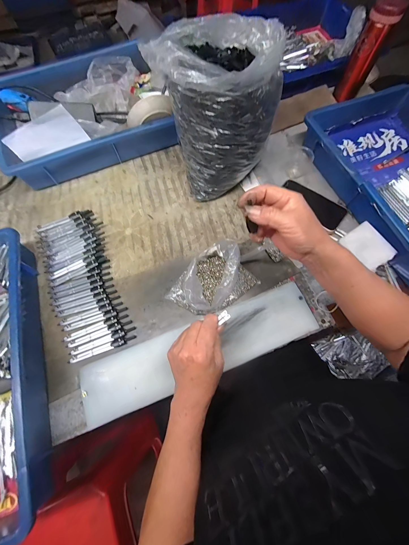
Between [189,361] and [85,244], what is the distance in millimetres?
321

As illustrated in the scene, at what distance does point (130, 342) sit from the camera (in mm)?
385

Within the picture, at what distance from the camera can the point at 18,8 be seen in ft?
4.542

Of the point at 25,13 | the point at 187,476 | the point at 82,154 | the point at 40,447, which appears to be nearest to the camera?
the point at 187,476

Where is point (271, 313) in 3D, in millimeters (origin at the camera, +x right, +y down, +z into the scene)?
(119, 73, 395)

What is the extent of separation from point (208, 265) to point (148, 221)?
16.9 centimetres

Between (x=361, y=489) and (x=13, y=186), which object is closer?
(x=361, y=489)

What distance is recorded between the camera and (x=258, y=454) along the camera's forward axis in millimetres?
234

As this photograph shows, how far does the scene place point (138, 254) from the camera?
17.74 inches

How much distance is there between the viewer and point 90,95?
483 millimetres

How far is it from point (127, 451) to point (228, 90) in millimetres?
714

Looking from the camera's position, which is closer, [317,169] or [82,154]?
[82,154]

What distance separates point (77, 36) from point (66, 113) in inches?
71.15

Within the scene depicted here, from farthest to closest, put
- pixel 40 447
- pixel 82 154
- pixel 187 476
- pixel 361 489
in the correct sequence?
pixel 82 154 → pixel 40 447 → pixel 187 476 → pixel 361 489

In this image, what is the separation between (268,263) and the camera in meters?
0.441

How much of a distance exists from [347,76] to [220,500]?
823 mm

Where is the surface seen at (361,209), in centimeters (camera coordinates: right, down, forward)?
(30.9, -12.4, 43.6)

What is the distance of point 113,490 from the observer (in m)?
0.468

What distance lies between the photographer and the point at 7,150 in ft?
1.431

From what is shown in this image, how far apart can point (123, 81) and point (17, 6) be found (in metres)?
1.800

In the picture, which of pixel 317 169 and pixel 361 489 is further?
pixel 317 169

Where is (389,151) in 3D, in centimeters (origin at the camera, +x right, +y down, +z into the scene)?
(43.7, -28.4, 52.3)

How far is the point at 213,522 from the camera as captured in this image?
0.202 metres
